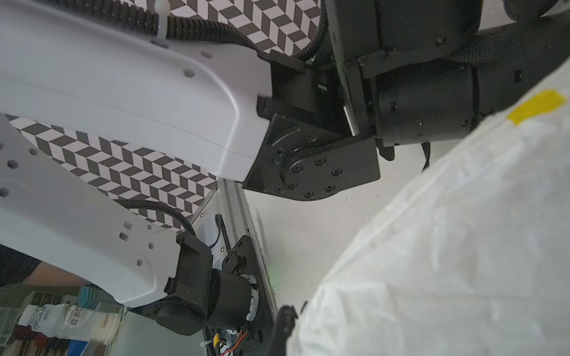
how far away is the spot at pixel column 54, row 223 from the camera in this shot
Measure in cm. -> It's about 21.2 centimetres away.
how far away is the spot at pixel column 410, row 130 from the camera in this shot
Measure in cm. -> It's about 15.2 centimetres away.
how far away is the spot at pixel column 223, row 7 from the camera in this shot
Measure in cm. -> It's about 43.2 centimetres away.
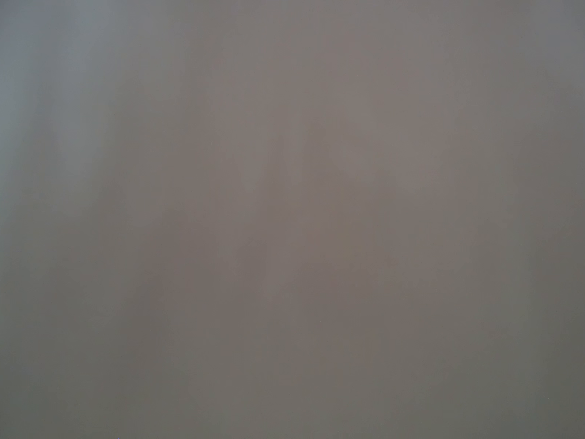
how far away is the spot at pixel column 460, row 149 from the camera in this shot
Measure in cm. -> It's about 13.9 centimetres away.
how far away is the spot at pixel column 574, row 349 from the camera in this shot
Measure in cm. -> It's about 9.3 centimetres away.
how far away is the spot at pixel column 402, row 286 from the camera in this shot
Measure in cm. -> It's about 11.6 centimetres away.
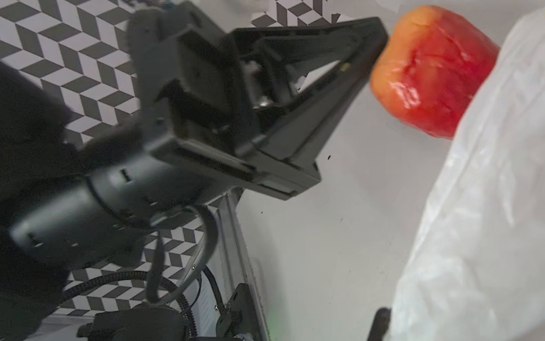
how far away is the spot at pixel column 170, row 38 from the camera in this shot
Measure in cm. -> It's about 15.9 centimetres away.
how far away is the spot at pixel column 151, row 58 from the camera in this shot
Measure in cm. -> It's about 16.0 centimetres away.
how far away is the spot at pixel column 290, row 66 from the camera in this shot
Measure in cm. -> It's about 18.1 centimetres away.
